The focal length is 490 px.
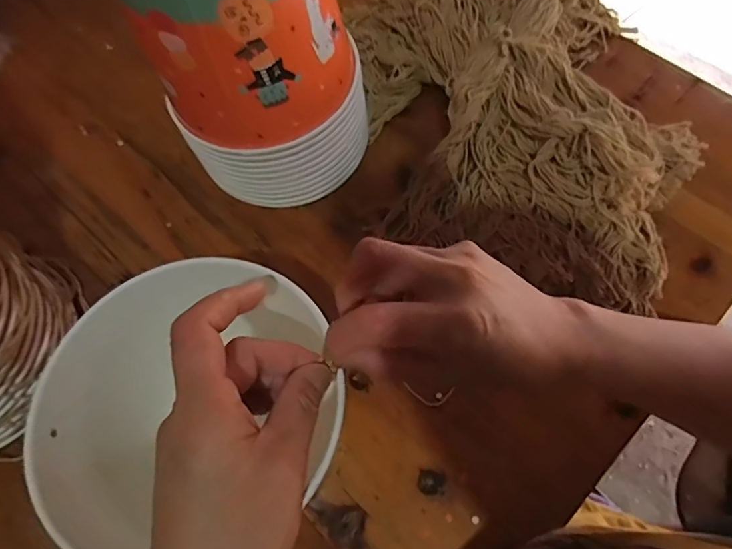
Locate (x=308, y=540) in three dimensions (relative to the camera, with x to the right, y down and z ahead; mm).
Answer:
(-40, 188, 355)

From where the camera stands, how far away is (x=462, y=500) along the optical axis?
0.356m

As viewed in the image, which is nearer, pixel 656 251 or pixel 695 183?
pixel 656 251

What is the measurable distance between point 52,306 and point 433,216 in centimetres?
32.1

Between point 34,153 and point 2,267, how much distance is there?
0.197 metres

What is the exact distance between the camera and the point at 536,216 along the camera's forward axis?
1.280 ft

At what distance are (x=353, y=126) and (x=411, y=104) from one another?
9.4cm

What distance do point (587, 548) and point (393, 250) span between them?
0.220 meters

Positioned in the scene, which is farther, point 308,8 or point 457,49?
point 457,49

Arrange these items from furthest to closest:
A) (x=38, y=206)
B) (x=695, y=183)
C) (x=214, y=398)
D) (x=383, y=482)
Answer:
1. (x=38, y=206)
2. (x=695, y=183)
3. (x=383, y=482)
4. (x=214, y=398)

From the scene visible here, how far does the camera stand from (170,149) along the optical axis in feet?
1.652

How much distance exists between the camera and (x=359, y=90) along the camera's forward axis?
433 mm

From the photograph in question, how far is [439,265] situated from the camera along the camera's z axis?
23.1 centimetres

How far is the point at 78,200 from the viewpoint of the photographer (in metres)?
0.483

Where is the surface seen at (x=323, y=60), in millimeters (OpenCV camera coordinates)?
(-30, -157, 360)

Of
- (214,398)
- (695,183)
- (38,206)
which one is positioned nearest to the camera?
(214,398)

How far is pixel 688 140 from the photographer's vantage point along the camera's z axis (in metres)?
0.430

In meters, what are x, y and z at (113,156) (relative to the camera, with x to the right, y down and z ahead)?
(-0.249, -0.118, 0.504)

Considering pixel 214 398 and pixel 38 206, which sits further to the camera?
pixel 38 206

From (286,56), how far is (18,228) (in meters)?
0.319

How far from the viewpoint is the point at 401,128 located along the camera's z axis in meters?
0.489

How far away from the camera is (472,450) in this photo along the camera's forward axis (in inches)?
14.50

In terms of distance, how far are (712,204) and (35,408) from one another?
1.730 feet
